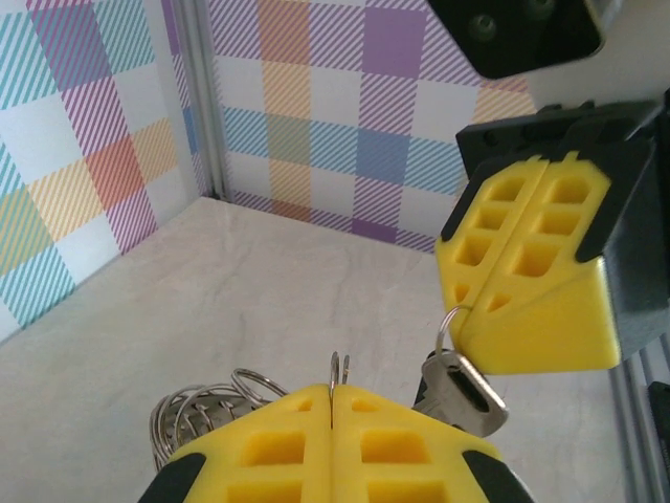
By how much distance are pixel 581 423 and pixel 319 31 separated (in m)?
0.62

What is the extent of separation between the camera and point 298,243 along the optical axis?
27.29 inches

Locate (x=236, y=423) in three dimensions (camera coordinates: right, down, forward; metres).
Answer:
(-0.017, 0.030, 0.073)

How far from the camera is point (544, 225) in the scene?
0.372ft

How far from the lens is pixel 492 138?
15.7cm

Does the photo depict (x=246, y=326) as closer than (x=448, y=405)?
No

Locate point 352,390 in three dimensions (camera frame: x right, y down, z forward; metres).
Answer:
(0.005, 0.029, 0.087)

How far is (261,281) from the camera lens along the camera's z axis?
61.6 centimetres

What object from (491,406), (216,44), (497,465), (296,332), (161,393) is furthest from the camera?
(216,44)

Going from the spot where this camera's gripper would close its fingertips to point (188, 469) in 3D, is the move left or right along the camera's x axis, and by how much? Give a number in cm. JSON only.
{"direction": "left", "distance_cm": 2.1}

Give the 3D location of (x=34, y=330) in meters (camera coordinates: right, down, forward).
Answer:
(-0.386, 0.102, 0.532)

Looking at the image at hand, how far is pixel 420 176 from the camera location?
0.69 metres

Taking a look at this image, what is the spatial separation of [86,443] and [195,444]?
1.466 feet

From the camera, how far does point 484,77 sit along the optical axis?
13.8cm

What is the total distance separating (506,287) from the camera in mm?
107

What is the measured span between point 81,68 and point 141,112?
0.12 m

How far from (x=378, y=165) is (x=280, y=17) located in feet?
0.91

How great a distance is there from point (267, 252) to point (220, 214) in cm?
15.1

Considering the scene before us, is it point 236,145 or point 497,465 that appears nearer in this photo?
point 497,465

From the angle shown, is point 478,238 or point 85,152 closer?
point 478,238

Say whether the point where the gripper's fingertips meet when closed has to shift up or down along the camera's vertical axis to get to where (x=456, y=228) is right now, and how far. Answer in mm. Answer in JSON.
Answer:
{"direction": "up", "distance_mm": 43}

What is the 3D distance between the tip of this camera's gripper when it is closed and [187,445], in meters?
0.04

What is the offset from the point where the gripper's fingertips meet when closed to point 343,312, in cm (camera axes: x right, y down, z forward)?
(2.0, 4.7, 47.5)

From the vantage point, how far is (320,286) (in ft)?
2.00

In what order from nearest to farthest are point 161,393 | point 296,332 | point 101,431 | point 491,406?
point 491,406, point 101,431, point 161,393, point 296,332

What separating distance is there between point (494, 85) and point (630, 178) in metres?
0.53

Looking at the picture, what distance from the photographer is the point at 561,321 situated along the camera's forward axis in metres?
0.10
